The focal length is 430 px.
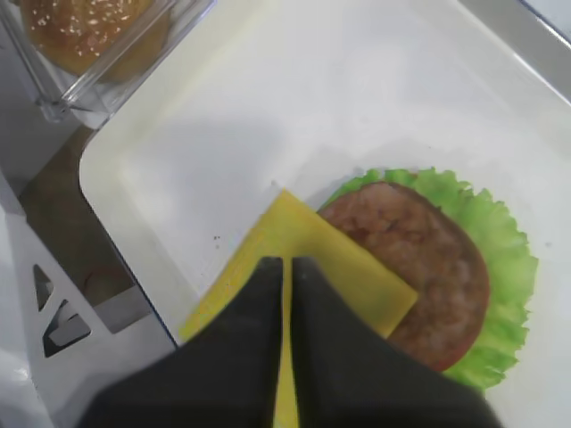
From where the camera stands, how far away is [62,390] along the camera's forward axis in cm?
51.0

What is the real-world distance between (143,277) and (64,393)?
0.340m

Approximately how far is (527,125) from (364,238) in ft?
0.341

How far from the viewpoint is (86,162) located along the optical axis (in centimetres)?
29.1

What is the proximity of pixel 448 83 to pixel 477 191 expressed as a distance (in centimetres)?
6.1

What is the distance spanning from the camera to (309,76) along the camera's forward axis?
0.871ft

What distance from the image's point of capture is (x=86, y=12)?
26.9 centimetres

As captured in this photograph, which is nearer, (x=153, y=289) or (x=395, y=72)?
(x=395, y=72)

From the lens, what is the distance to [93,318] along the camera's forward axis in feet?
1.870

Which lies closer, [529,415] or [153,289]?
[529,415]

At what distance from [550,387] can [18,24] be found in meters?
0.385

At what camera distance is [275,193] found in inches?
10.50

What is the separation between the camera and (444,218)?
0.198 metres

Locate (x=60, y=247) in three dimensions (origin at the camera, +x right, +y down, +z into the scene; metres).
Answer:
(-0.714, 0.147, 1.377)

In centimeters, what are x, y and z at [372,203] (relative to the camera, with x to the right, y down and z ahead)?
(4.0, 0.1, 20.5)

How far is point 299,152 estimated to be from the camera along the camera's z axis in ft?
0.864

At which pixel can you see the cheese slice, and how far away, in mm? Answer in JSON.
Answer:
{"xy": [293, 233], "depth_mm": 209}

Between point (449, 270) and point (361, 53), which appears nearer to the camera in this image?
point (449, 270)
